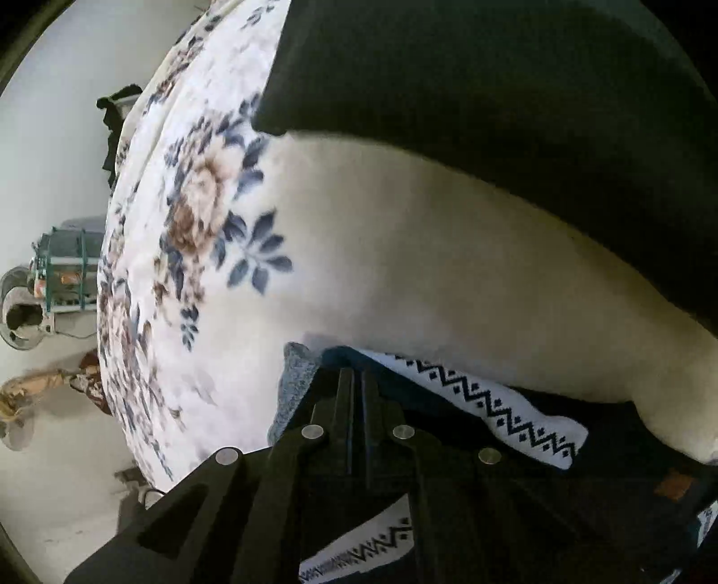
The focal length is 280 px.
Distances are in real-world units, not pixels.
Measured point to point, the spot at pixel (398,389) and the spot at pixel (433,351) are 2.1 centimeters apart.
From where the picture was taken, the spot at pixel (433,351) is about 10.8 centimeters away.
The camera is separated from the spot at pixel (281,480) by 5.5 centimeters.
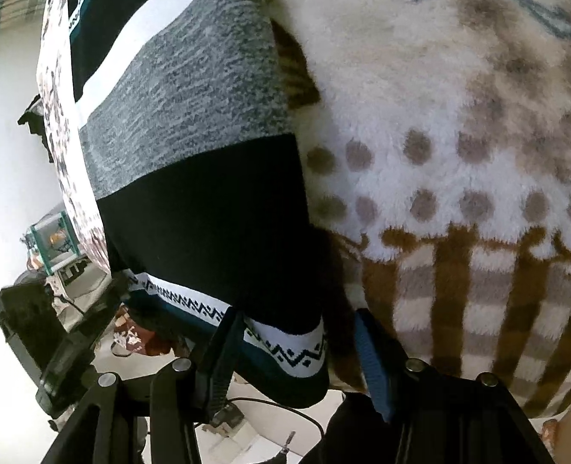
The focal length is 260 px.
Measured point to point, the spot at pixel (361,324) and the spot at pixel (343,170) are 5.7 centimeters apart.
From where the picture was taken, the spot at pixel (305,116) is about 7.5 centimeters away.
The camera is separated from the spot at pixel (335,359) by 11.7 centimeters.
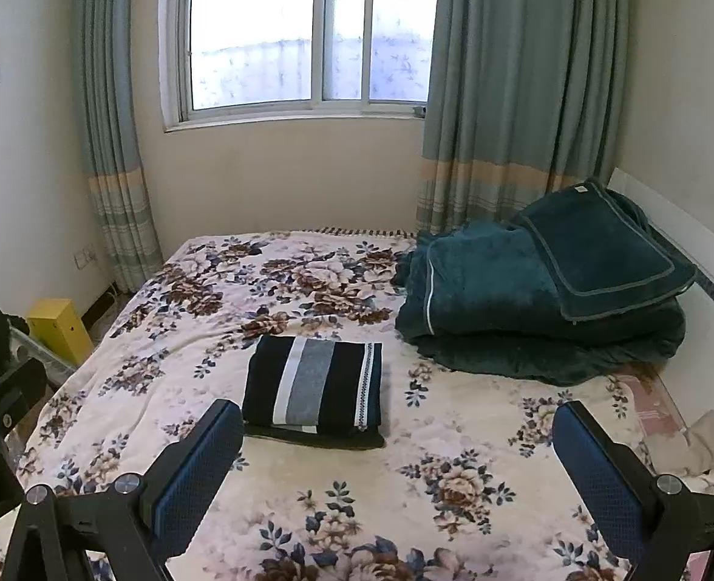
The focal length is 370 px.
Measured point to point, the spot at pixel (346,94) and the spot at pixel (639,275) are 140.0 centimeters apart.
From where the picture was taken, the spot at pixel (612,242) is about 81.1 centimeters away.
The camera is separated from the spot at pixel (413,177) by 157.3 centimeters.
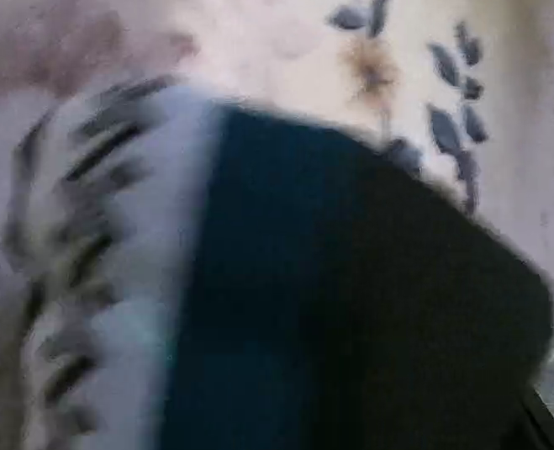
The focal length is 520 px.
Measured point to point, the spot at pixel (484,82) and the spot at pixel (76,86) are 18.0 centimeters apart.
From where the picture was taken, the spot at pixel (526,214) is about 25.4 centimeters away.
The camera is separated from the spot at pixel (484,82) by 21.4 centimeters.
